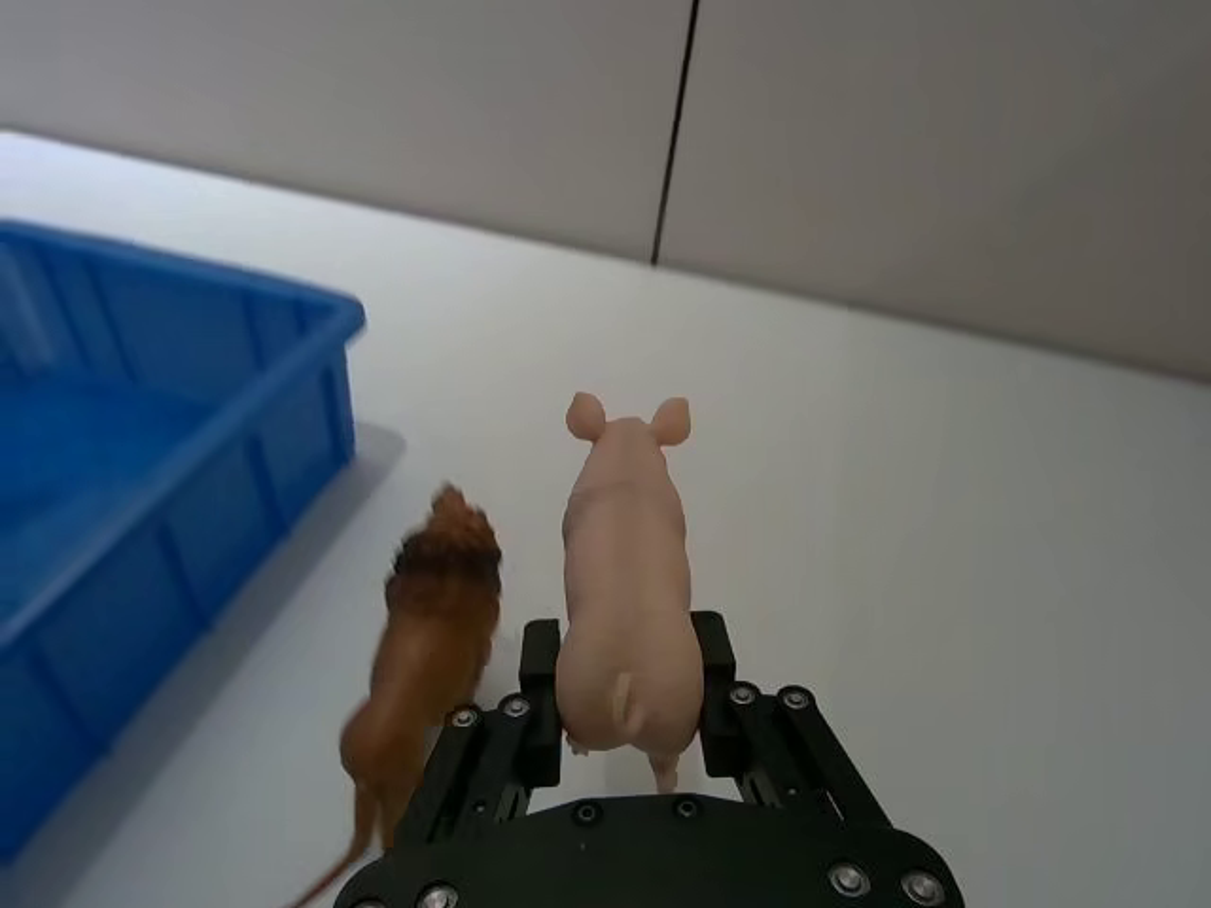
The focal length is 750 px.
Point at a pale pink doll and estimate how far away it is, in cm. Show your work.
Pixel: (623, 570)
Edge pixels: (563, 589), (692, 594)
Size in pixels = sqrt((692 - 563)^2 + (594 - 589)^2) = 129 px
Actual size ≈ 2.8 cm
Depth = focal length * actual size / size in pixels = 750 * 2.8 / 129 = 16.3 cm
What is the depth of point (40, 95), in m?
0.540
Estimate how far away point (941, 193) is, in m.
0.443
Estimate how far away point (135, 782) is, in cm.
21.4
